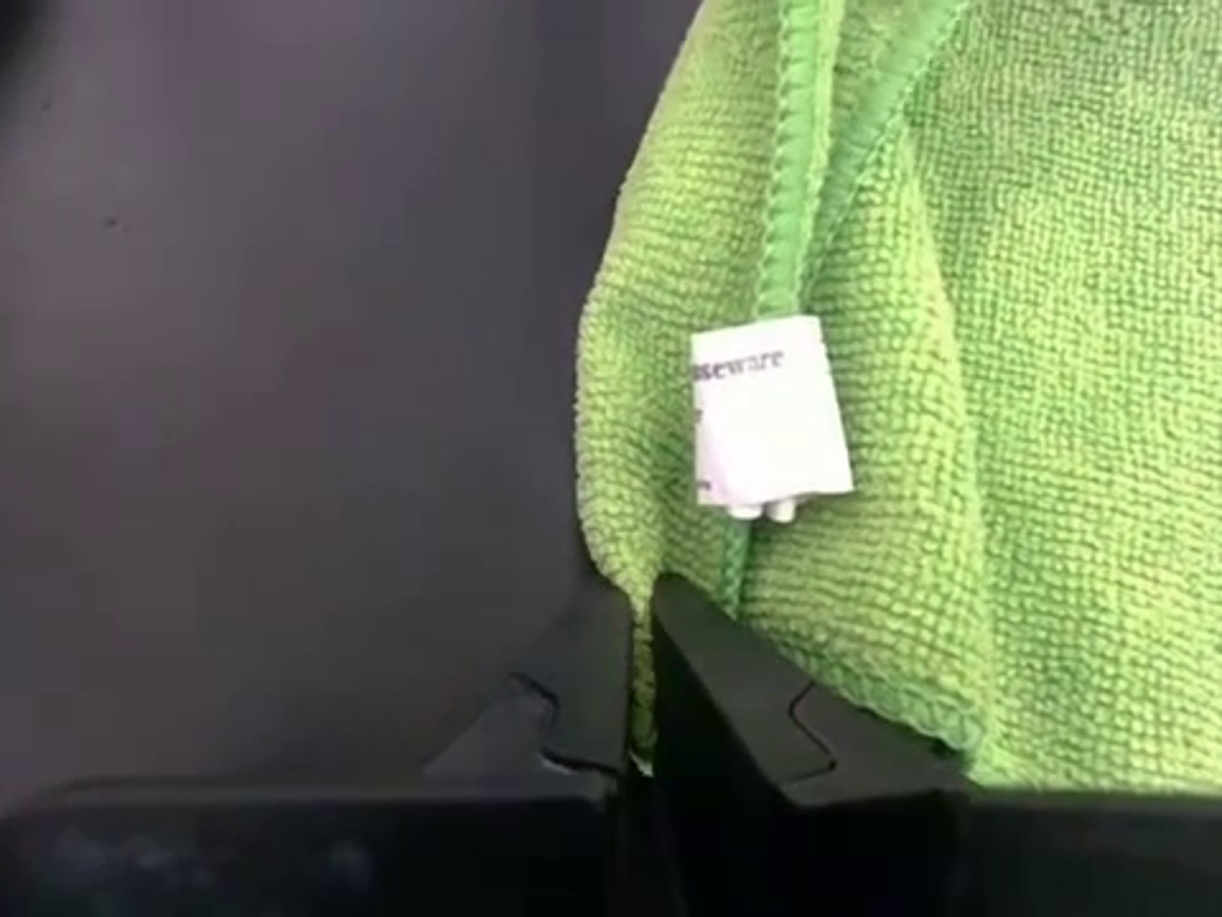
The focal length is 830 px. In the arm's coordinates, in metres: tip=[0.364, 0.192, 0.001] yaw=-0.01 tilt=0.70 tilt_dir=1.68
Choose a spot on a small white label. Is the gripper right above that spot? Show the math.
Small white label: at (767, 421)
Going straight down, the gripper lands at: (646, 608)
Gap right in the picture ~ 0.016 m
Gap up in the picture ~ 0.019 m
Picture right, in the arm's axes = (cos(yaw), sin(yaw)) = (cos(-0.01), sin(-0.01)) = (1.000, -0.010)
Picture up, in the arm's axes = (-sin(yaw), cos(yaw)) = (0.010, 1.000)
Move = gap right * picture right + gap up * picture up = 0.016 * (1.000, -0.010) + 0.019 * (0.010, 1.000) = (0.016, 0.019) m
Target = tip + move = (0.364, 0.192) + (0.016, 0.019) = (0.380, 0.211) m
Length of the move = sqrt(0.016**2 + 0.019**2) = 0.025 m
Lined up (within 0.02 m)? 0.025 >= 0.02, so no
